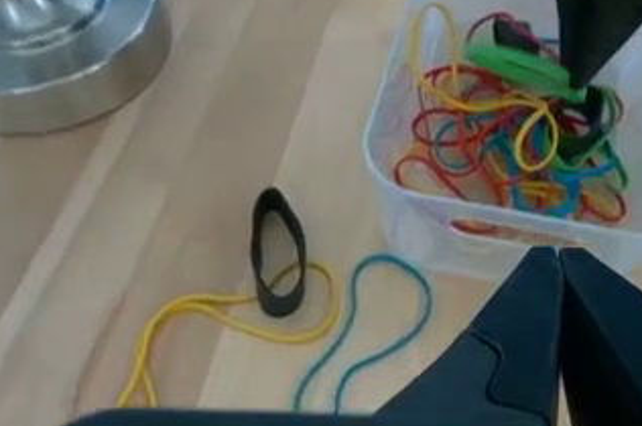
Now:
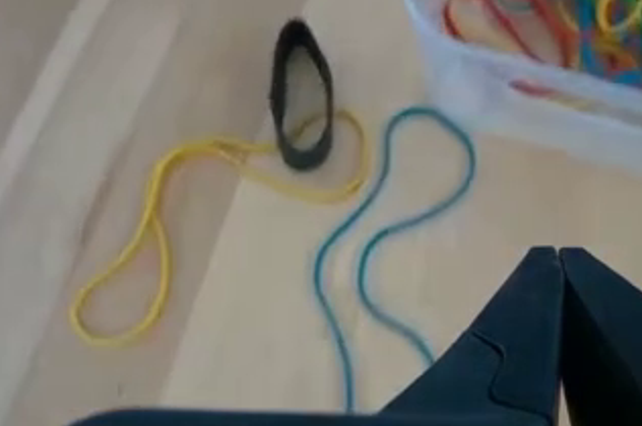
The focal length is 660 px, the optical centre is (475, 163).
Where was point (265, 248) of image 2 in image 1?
[247, 391]
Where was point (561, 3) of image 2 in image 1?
[492, 158]
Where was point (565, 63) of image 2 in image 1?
[499, 205]
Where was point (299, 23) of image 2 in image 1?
[273, 190]
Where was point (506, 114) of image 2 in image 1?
[455, 253]
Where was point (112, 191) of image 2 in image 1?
[104, 351]
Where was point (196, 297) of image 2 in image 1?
out of view
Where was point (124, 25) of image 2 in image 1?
[116, 204]
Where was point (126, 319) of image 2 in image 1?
out of view
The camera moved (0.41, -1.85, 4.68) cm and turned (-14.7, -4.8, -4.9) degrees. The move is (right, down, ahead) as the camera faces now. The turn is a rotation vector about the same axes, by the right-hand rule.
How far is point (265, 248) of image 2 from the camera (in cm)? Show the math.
Same point in image 1: (247, 391)
Lens distortion: small
Corrected for the turn = (247, 391) rotated by (14.7, 4.8, 4.9) degrees = (307, 194)
Parallax in y = 194 − 248 = -54 px
Pixels from centre = 194 − 163 = 31 px
Depth = (focal length × move down − pixels from centre × move ahead) / parallax = (660 × (-1.85) − 31 × 4.68) / (-54) = (-1221 − 145.08) / (-54) = -1366.08 / (-54) = 25.3 cm
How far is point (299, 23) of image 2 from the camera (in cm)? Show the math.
Same point in image 1: (273, 190)
Lens distortion: small
Corrected for the turn = (273, 190) rotated by (14.7, 4.8, 4.9) degrees = (334, 4)
Parallax in x = 334 − 299 = 35 px
Pixels from centre = 334 − 475 = -141 px
Depth = (focal length × move right − pixels from centre × move ahead) / parallax = (660 × 0.41 − (-141) × 4.68) / 35 = (270.6 − (-659.88)) / 35 = 930.48 / 35 = 26.6 cm
